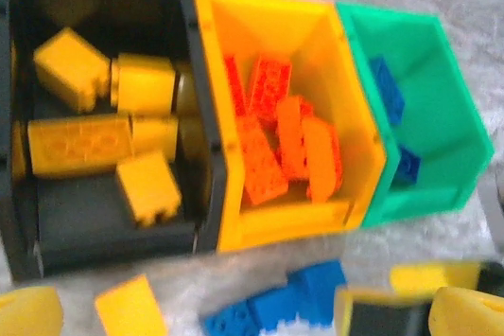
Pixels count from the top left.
Input: If you kept only the pixel columns with index below width / 2, would the yellow brick at (129, 312) still be visible?
Output: yes
Input: After spinning the image a full circle, would the yellow brick at (129, 312) lie right or left of centre?
Output: left
Input: A laser rangefinder at the camera fires one pulse that strikes both the blue brick at (232, 331) and the blue lego at (391, 97). Does the reflection off the blue brick at (232, 331) come back earlier?
Output: yes
Input: A shout from the camera bounces off each object. Which of the blue lego at (391, 97) or the blue brick at (232, 331) sends its echo back quicker?
Output: the blue brick
Input: Between the blue brick at (232, 331) and the blue lego at (391, 97), which would max() with key set to pixel x return, the blue brick at (232, 331) or the blue lego at (391, 97)?
Output: the blue lego
